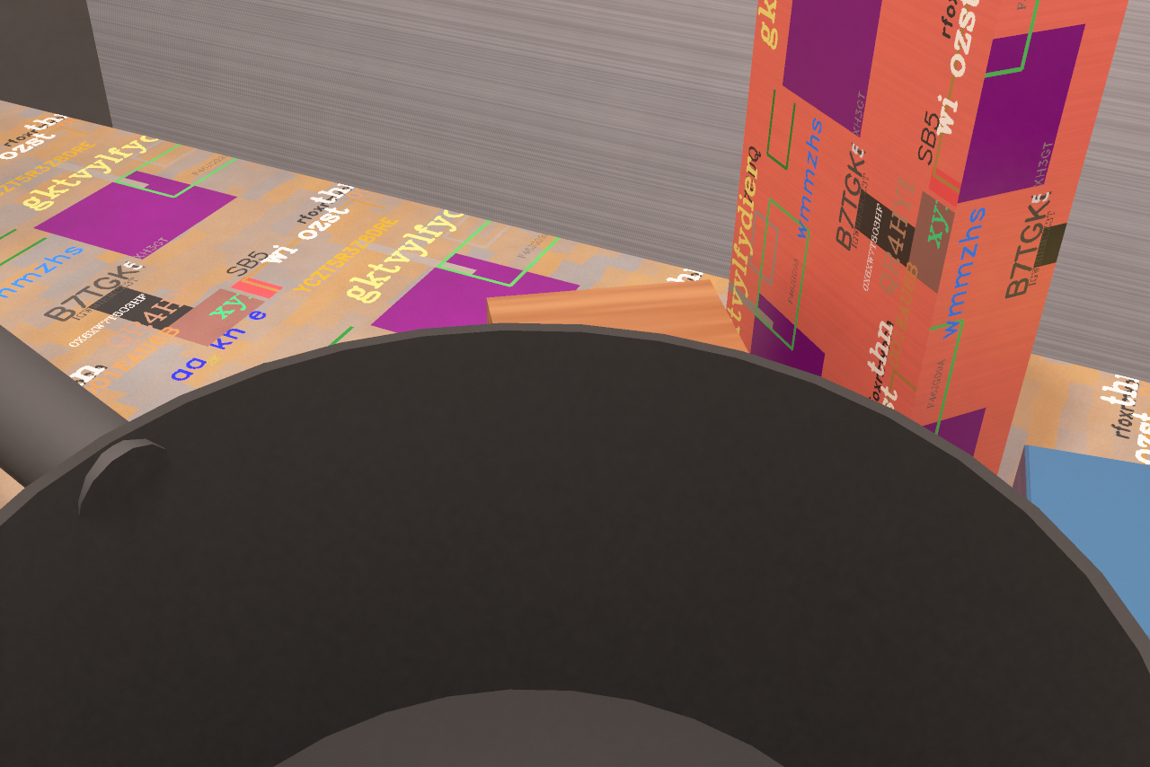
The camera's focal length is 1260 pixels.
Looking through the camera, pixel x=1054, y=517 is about 0.29 m away.
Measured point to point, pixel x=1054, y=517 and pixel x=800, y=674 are 0.07 m apart.
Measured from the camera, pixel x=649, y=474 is 0.29 m away.
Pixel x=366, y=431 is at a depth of 0.27 m.
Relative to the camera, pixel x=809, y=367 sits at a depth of 0.37 m.
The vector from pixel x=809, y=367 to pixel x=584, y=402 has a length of 0.12 m.
